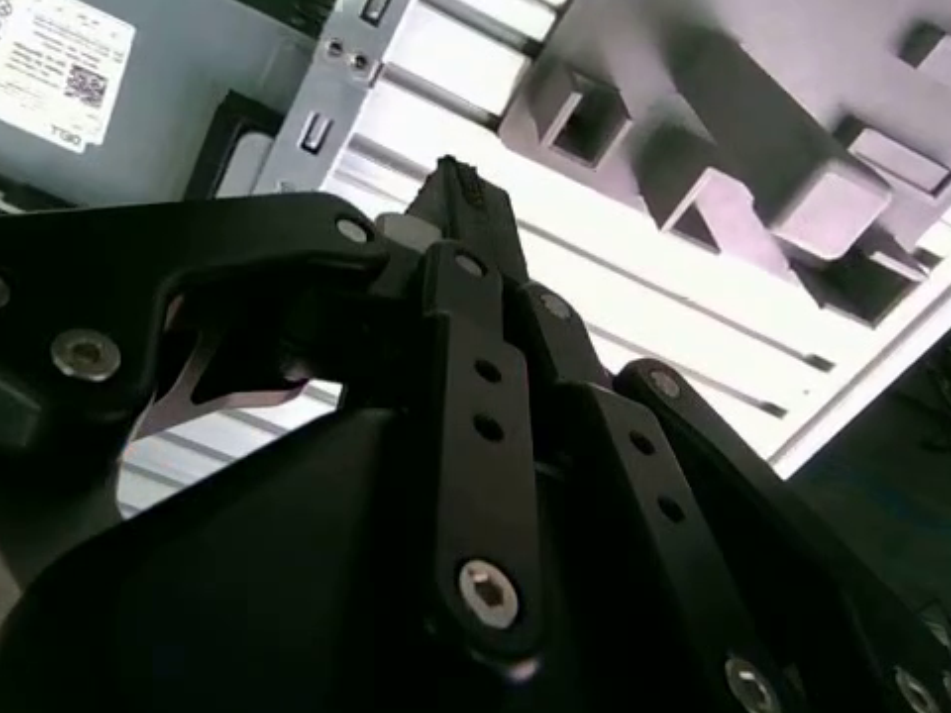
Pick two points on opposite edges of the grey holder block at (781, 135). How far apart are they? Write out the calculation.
Physical size ≈ 2.9 cm
Opposite edges: (742, 178), (804, 111)
Size in pixels = √((804 - 742)² + (178 - 111)²) = 91 px
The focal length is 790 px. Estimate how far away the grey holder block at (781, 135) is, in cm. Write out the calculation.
Depth = focal length · physical size / size in pixels = 790 · 2.9 / 91 = 25.2 cm
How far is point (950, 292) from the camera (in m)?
0.416
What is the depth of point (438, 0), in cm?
34.9
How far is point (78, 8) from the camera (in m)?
0.203
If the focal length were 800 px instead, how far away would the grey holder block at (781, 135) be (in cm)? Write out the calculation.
Depth = focal length · physical size / size in pixels = 800 · 2.9 / 91 = 25.5 cm
